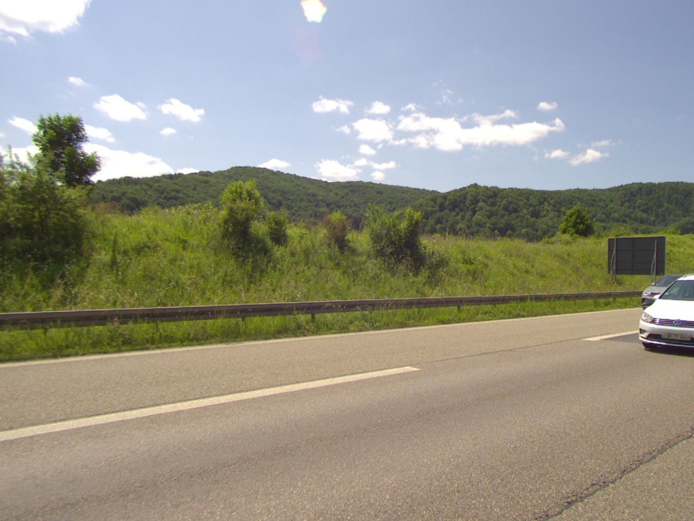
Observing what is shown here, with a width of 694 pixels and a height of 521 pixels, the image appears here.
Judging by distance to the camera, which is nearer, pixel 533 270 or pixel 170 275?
pixel 170 275

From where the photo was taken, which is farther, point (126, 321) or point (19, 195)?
point (19, 195)

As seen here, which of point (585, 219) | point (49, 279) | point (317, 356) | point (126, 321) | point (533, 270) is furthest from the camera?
point (585, 219)

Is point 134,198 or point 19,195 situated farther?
point 134,198

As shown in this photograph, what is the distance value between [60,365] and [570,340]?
10072 millimetres

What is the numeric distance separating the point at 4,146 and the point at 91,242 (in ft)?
10.5

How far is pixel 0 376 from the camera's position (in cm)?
768

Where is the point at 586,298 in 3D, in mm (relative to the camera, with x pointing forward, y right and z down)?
(22401, 10889, 1682)

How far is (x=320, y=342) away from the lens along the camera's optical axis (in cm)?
1105

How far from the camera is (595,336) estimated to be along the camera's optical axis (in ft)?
39.0

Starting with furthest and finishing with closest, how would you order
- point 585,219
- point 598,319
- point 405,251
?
point 585,219 → point 405,251 → point 598,319

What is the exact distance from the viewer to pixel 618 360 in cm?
848

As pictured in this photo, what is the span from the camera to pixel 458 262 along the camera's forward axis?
24.3 metres

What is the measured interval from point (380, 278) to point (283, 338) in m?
8.63

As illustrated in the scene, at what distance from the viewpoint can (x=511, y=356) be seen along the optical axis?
906 cm

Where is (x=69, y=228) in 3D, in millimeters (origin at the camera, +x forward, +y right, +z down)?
(15690, -8265, -912)

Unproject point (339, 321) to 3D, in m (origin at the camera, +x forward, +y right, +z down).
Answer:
(13.56, -0.17, 1.59)

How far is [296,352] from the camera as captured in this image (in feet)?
31.7

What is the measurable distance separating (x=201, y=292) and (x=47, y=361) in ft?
21.4

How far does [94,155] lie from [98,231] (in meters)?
8.84

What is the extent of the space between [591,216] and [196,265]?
196 feet

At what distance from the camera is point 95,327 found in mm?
10309

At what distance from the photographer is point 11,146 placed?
45.6ft
